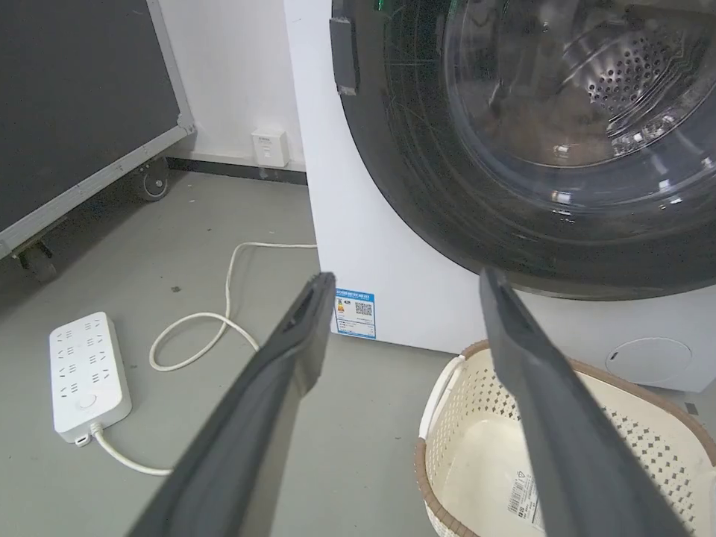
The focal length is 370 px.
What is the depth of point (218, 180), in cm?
114.7
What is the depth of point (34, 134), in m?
0.654
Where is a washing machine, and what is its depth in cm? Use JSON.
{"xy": [624, 150], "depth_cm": 39.0}
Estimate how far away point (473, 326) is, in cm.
56.1
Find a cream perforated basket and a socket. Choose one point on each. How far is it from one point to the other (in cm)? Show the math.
Cream perforated basket: at (471, 461), depth: about 50.5 cm
Socket: at (87, 371), depth: about 57.5 cm
Difference across the image: about 61.9 cm
Depth difference = 57.5 - 50.5 = 7.0 cm
Distance = sqrt(difference across the image^2 + depth difference^2) = sqrt(61.9^2 + 7.0^2) = 62.3 cm
